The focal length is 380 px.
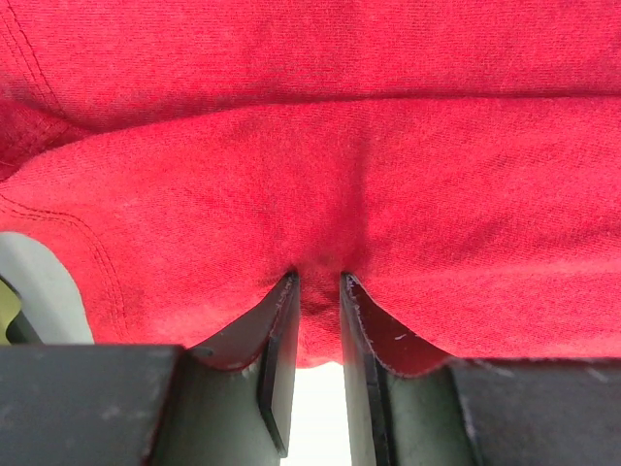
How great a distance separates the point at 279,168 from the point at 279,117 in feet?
0.056

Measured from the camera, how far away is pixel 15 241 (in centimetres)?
17.0

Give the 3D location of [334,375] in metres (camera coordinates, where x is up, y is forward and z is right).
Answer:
(-0.068, 0.181, 0.009)

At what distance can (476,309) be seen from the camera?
14.3 cm

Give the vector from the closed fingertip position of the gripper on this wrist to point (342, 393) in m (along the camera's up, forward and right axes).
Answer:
(-0.060, 0.038, 0.012)

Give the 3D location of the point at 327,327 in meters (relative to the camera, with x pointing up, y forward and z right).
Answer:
(-0.039, 0.157, 0.005)

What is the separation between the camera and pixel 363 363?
0.070 meters

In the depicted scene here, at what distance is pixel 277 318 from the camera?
9.8 cm

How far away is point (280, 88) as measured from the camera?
4.49 inches

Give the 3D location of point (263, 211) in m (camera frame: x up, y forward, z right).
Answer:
(0.008, 0.135, -0.019)

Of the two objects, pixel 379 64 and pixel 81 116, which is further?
pixel 81 116

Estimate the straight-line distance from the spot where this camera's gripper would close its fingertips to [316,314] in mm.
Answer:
14

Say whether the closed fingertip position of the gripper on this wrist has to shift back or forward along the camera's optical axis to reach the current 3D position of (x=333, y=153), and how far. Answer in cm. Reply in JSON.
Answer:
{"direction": "back", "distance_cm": 2.9}

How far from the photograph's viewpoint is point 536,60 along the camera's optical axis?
9.8 centimetres

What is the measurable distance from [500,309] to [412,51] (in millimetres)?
97

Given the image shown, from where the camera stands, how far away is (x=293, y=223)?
0.447 feet

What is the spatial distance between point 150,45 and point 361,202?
0.265 feet

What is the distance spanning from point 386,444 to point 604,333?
124 mm

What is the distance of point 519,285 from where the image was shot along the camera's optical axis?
0.135 m

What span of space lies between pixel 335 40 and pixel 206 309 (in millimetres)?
111

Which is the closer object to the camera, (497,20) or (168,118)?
(497,20)

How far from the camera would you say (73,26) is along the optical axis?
0.113 metres

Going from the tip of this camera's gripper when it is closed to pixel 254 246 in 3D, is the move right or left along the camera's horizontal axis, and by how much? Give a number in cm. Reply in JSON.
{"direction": "left", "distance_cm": 2.4}

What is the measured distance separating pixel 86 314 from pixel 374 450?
156mm
